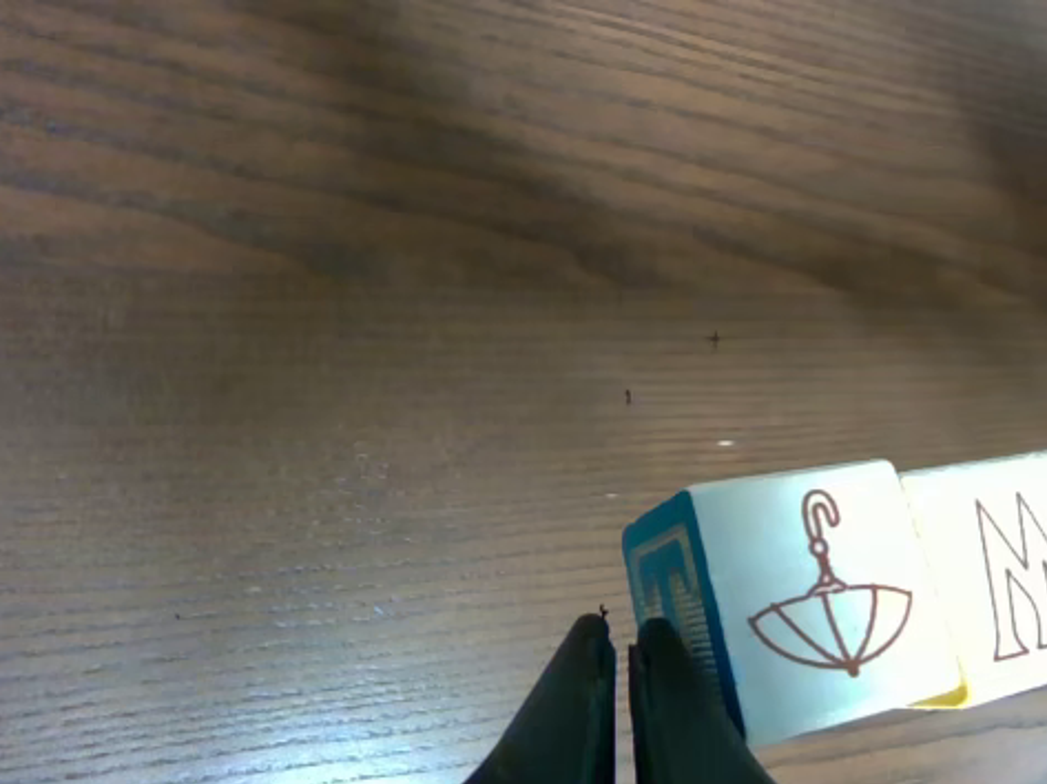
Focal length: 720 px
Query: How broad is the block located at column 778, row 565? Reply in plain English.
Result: Maybe 3.3 cm.
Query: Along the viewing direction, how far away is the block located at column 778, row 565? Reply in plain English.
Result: 8.8 cm.
